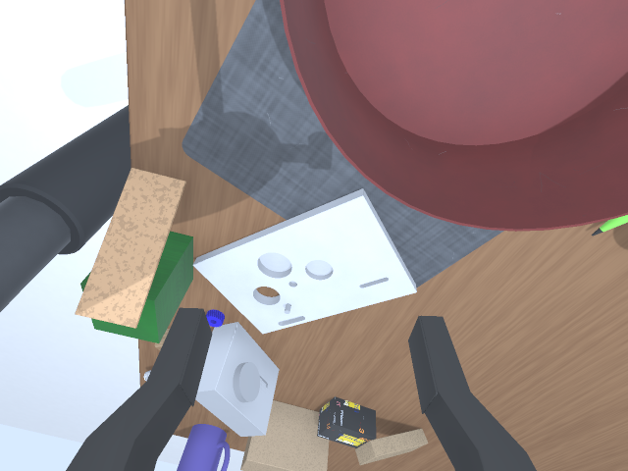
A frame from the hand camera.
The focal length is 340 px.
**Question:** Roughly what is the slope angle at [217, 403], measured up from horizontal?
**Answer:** 0 degrees

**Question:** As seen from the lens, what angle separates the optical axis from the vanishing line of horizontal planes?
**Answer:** 51 degrees

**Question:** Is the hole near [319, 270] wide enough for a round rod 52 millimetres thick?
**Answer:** no

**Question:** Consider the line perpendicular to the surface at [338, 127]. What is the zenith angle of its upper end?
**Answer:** 89 degrees

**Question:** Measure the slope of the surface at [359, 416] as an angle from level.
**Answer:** 90 degrees

